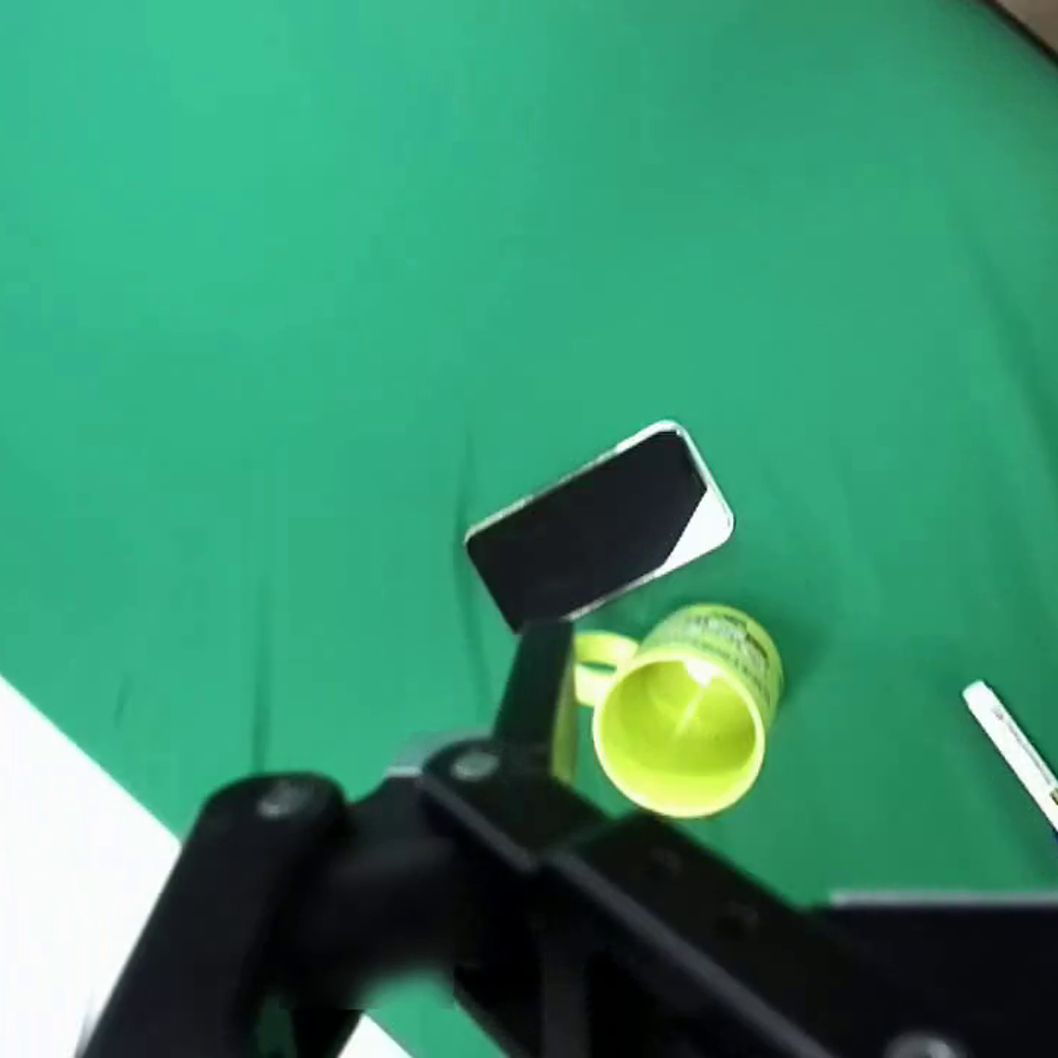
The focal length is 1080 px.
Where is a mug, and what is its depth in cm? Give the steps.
Pixel: (681, 688)
Opposite edges: (593, 736), (781, 690)
Size in pixels = sqrt((781 - 593)^2 + (736 - 690)^2) = 194 px
True size: about 10.1 cm
Distance = focal length * true size / size in pixels = 1080 * 10.1 / 194 = 56.2 cm
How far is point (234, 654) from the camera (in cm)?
69.1
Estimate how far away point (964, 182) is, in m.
0.538
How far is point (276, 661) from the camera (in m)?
0.685
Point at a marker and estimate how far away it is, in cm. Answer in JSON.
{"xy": [1046, 791], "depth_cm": 57.6}
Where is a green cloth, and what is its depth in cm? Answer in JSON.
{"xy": [249, 274], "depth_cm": 63.3}
